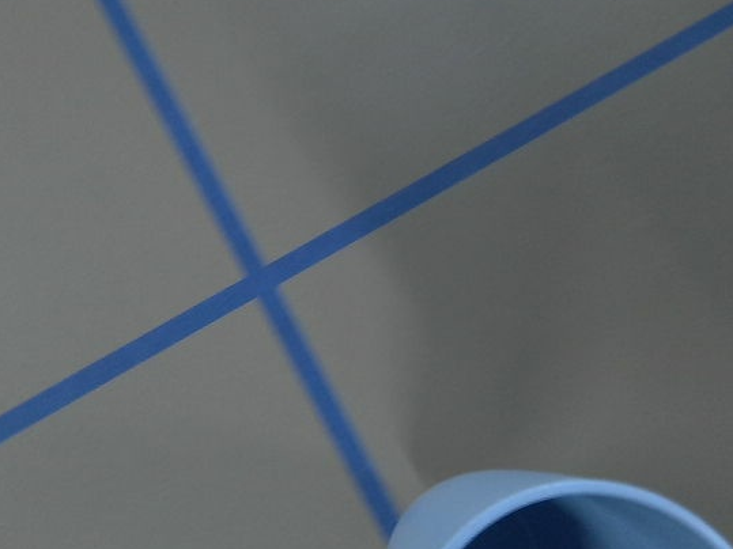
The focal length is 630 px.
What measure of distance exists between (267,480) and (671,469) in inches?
6.83

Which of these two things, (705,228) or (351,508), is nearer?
(351,508)

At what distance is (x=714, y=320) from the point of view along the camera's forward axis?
0.29 meters

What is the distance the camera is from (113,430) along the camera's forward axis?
26.1 cm

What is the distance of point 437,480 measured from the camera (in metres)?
0.27

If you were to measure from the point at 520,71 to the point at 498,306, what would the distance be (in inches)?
4.33

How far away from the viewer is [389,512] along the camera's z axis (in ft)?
0.87

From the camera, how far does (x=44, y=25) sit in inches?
11.10

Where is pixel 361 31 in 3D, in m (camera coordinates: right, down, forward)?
(-0.003, -0.112, 0.293)

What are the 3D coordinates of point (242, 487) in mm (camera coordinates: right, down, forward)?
(-52, 89, 262)

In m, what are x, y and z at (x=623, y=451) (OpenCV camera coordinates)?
(0.111, 0.077, 0.276)

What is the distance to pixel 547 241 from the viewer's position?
286 millimetres

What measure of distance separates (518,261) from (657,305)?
0.07 metres

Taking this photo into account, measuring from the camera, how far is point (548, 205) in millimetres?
288

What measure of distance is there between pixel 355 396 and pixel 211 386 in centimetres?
6.1

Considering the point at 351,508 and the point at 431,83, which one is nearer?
the point at 351,508

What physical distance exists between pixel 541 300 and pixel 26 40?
259 millimetres

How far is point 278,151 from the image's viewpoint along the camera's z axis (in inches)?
11.12

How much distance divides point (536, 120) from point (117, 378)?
0.22m

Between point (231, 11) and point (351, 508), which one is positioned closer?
point (351, 508)

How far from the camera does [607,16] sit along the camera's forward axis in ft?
0.99
